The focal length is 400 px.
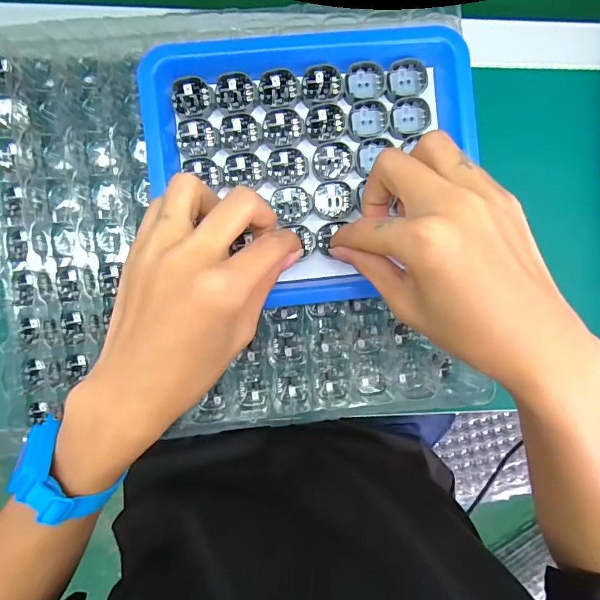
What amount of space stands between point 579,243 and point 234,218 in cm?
33.4

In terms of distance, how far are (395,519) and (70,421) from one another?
209mm

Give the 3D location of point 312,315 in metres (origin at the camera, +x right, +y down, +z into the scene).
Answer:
(0.011, 0.013, 0.337)

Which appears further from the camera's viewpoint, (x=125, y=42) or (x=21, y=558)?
(x=125, y=42)

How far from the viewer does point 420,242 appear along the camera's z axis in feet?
0.60

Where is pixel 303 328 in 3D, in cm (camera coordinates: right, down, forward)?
(0.3, 2.4, 33.6)

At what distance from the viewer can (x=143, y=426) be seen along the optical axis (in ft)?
0.69

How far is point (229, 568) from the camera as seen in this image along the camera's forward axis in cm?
22.4

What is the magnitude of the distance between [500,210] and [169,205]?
165 millimetres

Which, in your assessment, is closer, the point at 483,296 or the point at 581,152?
the point at 483,296

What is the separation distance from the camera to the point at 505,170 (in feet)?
1.35

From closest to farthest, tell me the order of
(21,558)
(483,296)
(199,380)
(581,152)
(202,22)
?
(483,296) → (199,380) → (21,558) → (202,22) → (581,152)

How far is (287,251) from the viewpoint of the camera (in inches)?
9.51

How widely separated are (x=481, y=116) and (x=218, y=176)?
29.9 cm

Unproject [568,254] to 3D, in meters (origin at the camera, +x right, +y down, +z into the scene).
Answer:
(0.252, -0.043, 0.378)

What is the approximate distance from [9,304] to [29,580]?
180 mm

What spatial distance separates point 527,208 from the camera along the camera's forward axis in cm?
39.9

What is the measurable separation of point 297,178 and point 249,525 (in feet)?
0.77

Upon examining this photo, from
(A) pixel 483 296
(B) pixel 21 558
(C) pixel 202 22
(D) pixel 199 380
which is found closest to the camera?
(A) pixel 483 296

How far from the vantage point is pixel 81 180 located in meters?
0.30

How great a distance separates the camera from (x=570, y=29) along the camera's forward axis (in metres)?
0.38

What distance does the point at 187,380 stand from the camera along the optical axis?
8.17 inches

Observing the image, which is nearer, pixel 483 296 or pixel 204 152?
pixel 483 296
